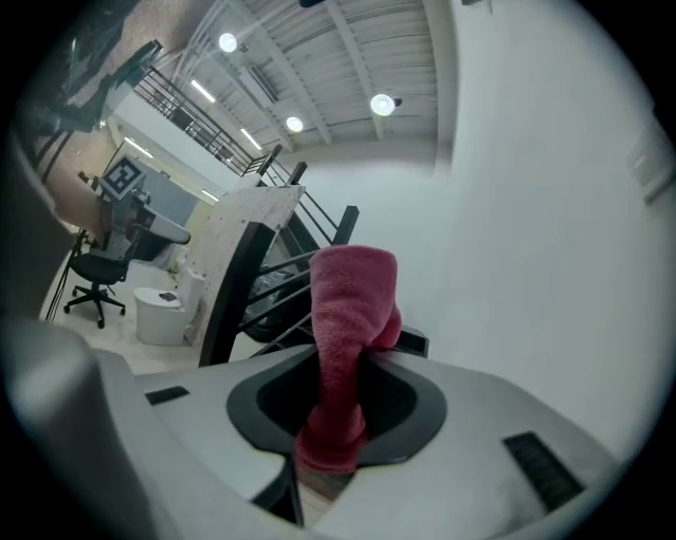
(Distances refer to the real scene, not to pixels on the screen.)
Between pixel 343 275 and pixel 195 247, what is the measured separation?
2566mm

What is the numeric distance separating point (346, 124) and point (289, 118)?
1785 mm

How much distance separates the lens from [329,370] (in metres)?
0.09

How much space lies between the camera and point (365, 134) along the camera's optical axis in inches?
154.45

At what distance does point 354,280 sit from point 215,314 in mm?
1197

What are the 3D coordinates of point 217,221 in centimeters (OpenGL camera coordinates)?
(-153.5, 60.7, -169.0)

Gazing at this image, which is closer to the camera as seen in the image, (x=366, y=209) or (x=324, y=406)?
(x=324, y=406)

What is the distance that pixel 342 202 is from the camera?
340.3cm

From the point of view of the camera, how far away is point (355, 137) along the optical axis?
4.00 metres

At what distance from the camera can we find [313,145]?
180.33 inches

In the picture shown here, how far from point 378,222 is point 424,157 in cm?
218.6

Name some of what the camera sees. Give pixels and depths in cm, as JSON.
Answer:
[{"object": "cloth", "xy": [348, 316], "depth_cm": 9.6}]

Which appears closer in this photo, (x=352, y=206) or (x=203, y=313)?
(x=203, y=313)

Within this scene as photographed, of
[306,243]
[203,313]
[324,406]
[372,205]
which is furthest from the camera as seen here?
[372,205]

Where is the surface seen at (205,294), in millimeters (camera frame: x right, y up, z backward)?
(-1343, -258, -1345)

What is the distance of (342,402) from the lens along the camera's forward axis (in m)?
0.09

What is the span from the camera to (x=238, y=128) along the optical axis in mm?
3545

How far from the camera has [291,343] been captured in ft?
4.36
